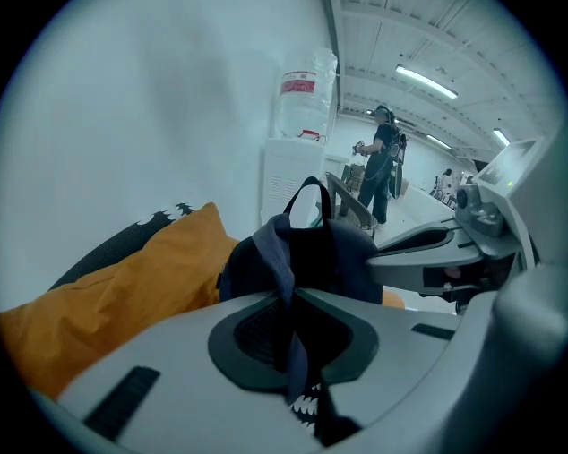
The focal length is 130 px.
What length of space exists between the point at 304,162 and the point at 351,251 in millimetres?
523

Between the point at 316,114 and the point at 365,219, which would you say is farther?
the point at 365,219

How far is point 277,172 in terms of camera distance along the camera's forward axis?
2.047 feet

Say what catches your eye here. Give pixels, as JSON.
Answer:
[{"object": "person", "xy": [383, 159]}, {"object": "backpack", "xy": [288, 268]}]

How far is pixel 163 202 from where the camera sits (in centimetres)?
28.1

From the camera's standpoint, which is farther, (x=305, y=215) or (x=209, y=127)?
(x=305, y=215)

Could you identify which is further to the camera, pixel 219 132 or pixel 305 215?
pixel 305 215

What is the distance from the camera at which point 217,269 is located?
9.28 inches

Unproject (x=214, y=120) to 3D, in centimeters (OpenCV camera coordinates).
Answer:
(-21.7, -33.2, 32.7)

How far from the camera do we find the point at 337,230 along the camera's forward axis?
0.458 ft

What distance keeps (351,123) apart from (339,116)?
517 millimetres

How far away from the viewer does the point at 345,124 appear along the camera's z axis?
419.4 cm

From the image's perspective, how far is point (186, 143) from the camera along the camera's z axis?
28.3 centimetres

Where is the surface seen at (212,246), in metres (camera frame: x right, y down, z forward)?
(-0.141, 0.040, 0.250)

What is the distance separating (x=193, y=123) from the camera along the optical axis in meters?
0.27

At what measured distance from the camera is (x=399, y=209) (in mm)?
2672

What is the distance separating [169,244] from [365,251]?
291mm

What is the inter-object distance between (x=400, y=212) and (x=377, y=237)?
1.74 metres
